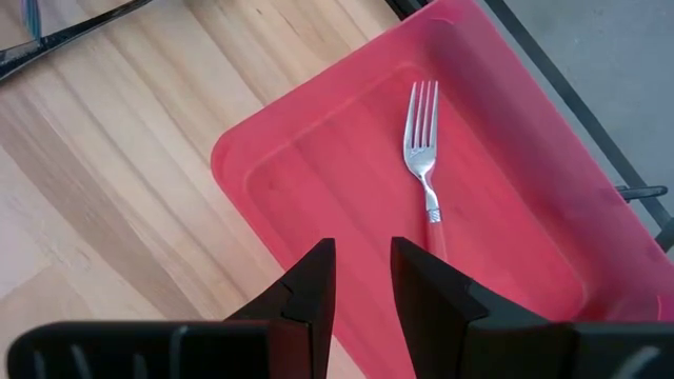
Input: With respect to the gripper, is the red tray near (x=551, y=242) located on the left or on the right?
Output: Right, judging by the image.
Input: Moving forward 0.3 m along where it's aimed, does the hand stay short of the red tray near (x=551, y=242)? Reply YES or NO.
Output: NO
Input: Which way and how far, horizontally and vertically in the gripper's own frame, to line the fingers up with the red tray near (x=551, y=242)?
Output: It's 0.157 m to the right and 0.074 m down in the gripper's frame.
